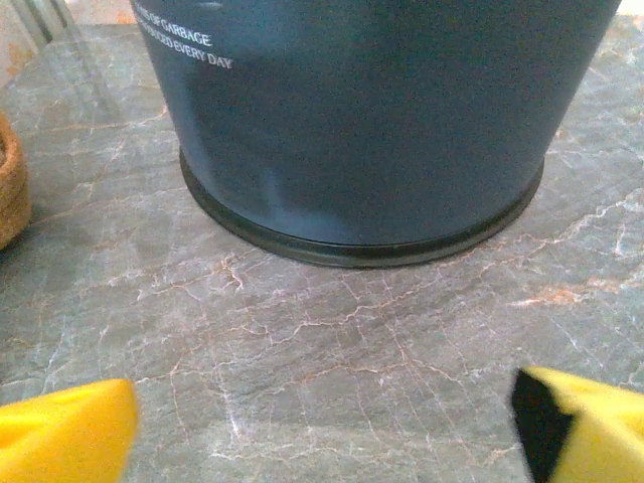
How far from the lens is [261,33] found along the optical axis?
119 mm

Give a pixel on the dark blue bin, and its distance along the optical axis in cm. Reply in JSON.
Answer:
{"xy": [372, 121], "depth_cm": 13.6}

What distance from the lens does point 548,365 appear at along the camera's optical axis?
0.161 metres

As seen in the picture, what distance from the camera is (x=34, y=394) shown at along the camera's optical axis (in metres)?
0.161

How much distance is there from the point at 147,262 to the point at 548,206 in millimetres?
218

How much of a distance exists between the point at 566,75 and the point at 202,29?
13.1 cm

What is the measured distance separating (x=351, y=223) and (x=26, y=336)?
0.512 ft

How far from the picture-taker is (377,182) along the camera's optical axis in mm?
158

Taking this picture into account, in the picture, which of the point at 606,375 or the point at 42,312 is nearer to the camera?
the point at 606,375

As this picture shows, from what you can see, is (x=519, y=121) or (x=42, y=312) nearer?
(x=519, y=121)

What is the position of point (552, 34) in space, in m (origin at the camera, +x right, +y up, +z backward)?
(0.074, 0.065, -0.123)

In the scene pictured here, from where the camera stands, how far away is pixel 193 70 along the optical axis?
14.5 centimetres

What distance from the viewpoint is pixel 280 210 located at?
0.596ft

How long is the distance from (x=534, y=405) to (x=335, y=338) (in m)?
0.099

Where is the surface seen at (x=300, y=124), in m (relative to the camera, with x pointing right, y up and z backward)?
(-0.006, 0.043, -0.142)

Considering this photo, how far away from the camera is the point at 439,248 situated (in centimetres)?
19.0

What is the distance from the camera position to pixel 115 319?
7.17 inches

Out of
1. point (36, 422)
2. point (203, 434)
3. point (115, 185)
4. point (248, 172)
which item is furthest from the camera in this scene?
point (115, 185)
